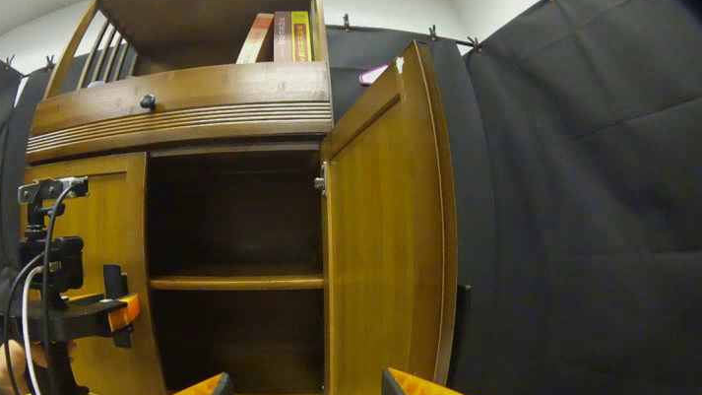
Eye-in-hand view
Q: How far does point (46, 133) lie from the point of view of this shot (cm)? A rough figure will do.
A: Looking through the camera, point (46, 133) is about 37 cm away.
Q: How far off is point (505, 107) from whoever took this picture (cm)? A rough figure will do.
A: In this image, the depth of point (505, 107) is roughly 106 cm.
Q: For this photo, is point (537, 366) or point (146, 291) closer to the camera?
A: In this photo, of point (537, 366) and point (146, 291), the one closer to the camera is point (146, 291).
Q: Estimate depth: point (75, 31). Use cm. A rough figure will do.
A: The camera depth at point (75, 31) is 43 cm.
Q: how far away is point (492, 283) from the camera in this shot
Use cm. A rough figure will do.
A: Along the camera's viewing axis, point (492, 283) is 102 cm out.
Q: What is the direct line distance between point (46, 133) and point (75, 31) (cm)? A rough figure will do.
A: Straight-line distance, point (46, 133) to point (75, 31): 35 cm.
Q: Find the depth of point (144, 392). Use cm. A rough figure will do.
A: From the viewpoint of this photo, point (144, 392) is 36 cm away.
